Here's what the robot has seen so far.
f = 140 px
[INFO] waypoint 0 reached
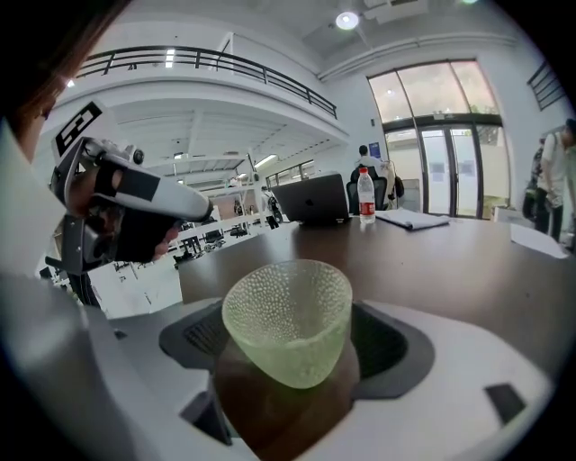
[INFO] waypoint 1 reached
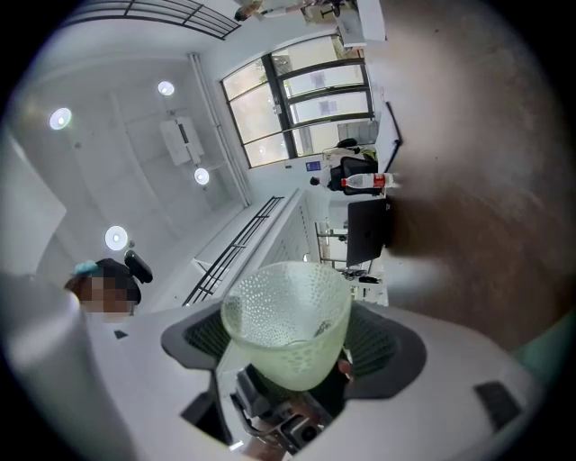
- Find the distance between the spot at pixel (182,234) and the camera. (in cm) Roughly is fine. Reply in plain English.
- Its depth is about 375 cm.
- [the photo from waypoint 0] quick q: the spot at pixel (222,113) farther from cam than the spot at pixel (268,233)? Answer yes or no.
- Yes.
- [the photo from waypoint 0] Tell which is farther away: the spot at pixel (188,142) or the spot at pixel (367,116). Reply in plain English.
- I think the spot at pixel (367,116).
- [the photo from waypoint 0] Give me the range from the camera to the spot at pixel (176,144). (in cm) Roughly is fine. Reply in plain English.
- I'd estimate 207 cm.
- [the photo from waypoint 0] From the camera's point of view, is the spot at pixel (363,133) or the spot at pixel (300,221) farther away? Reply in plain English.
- It's the spot at pixel (363,133).
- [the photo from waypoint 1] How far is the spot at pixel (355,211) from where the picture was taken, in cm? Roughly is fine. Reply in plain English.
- It's about 50 cm away.
